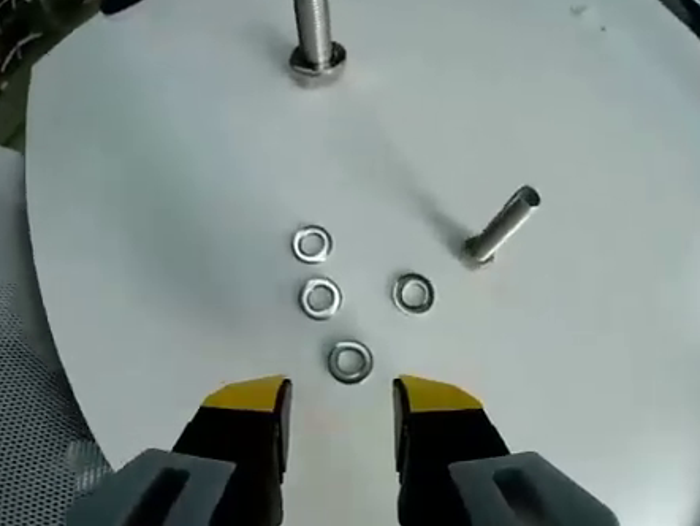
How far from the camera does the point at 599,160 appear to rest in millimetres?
174

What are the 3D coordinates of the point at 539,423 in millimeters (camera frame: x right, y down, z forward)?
(91, 79, 129)

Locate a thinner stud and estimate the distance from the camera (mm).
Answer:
(501, 225), 118 mm

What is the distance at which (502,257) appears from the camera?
154mm

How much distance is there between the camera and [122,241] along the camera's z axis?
0.516ft

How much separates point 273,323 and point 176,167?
110 millimetres

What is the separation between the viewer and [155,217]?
0.16 m

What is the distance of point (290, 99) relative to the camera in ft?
0.61

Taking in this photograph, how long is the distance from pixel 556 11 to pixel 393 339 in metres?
0.39

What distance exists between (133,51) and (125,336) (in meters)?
0.26

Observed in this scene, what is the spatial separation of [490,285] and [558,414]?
77mm

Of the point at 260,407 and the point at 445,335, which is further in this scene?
the point at 445,335

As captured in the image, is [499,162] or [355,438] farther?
[499,162]

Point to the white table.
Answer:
(618, 121)

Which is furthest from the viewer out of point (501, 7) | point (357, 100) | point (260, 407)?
point (501, 7)

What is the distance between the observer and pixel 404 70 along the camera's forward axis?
194mm

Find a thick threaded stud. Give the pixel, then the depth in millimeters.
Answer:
(314, 29), 151 millimeters

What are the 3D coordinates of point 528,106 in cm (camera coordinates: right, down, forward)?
(12.3, -10.2, 18.6)

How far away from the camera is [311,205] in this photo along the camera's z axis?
0.535 feet

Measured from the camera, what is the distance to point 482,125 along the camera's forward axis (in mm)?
180
